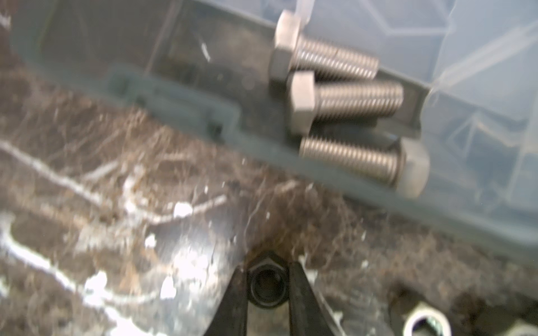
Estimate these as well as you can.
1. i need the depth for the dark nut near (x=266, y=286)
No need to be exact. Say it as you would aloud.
nine centimetres
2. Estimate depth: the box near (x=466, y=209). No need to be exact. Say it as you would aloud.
ten centimetres
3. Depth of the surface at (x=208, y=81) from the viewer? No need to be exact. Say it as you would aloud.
ten centimetres
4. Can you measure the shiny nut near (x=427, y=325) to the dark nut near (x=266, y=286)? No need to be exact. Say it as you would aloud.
eight centimetres
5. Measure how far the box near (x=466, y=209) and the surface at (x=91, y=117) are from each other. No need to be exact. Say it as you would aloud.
twenty centimetres
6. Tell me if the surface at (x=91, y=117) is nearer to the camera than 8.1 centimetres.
no
